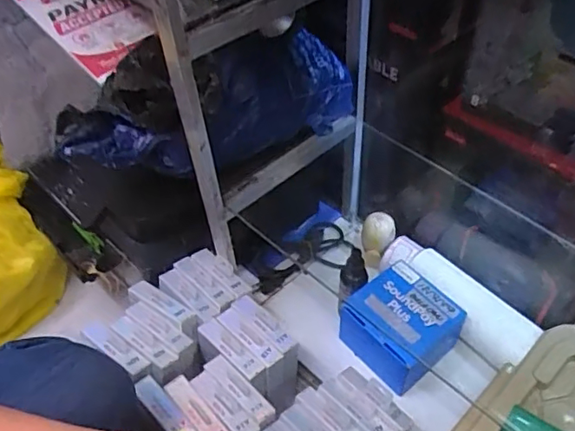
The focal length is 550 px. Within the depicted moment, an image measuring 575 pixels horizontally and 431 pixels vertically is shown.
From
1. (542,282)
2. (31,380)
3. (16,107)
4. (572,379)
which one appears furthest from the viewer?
(16,107)

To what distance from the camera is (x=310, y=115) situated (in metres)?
0.754

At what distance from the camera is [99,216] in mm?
800

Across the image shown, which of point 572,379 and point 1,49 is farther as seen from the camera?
point 1,49

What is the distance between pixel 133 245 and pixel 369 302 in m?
0.339

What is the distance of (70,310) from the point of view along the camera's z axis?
0.979m

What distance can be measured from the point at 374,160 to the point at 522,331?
34.6cm

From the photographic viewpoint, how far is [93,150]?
0.649 meters

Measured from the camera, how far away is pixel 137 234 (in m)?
0.784

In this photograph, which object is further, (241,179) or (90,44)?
(90,44)

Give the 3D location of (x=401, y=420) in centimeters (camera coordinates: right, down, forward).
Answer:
(13.2, 23.6, 61.4)

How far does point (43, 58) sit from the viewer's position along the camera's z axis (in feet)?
2.874

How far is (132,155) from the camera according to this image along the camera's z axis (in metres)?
0.645

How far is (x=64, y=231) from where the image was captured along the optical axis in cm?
91.2

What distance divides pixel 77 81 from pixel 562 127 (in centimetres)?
81.1

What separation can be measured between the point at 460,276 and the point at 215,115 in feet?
1.411

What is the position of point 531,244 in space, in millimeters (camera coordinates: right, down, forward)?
(342, 43, 750)

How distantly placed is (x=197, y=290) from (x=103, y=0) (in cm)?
53.6

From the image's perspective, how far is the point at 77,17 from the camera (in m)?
0.926

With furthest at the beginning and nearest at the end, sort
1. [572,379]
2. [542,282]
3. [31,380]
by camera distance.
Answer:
[542,282] > [572,379] > [31,380]

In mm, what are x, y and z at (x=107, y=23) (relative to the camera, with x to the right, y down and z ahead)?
(-280, -300, 911)

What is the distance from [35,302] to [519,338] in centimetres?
76.7
